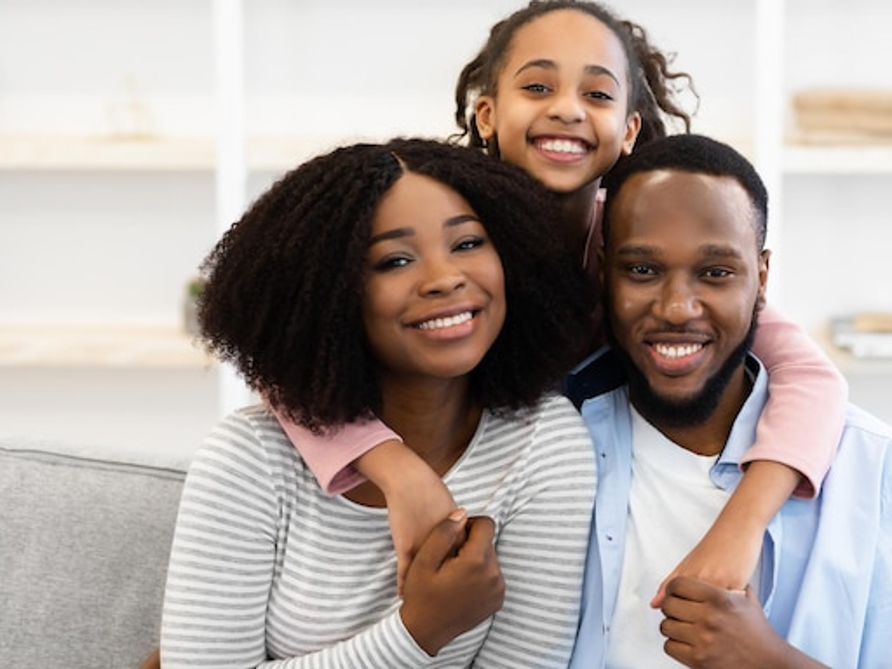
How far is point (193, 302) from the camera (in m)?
3.38
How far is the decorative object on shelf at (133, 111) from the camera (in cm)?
344.7
